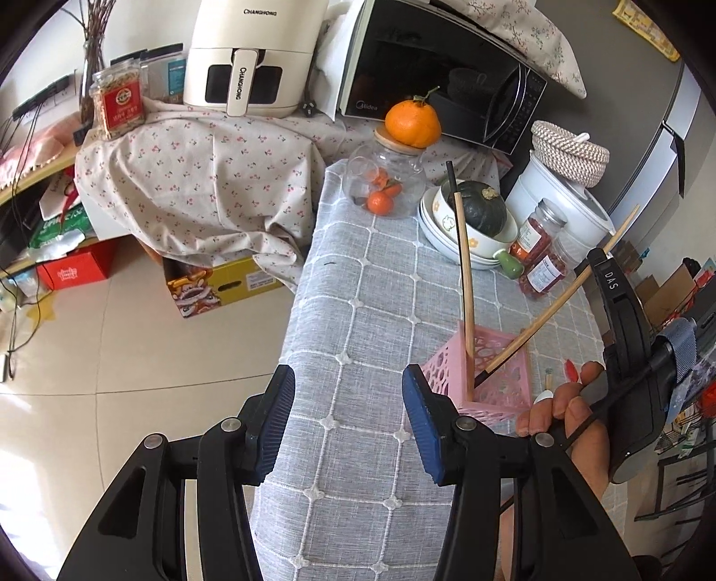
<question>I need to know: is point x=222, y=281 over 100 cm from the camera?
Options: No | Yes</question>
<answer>No</answer>
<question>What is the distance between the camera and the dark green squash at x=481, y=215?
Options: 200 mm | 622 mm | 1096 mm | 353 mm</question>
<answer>353 mm</answer>
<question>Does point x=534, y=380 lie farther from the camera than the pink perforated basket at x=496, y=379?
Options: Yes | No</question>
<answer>Yes</answer>
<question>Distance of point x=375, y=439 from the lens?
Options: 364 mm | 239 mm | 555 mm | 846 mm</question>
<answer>239 mm</answer>
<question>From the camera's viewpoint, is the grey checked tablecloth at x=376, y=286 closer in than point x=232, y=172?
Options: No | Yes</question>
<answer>Yes</answer>
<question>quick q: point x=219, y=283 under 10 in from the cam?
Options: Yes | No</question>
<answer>No</answer>
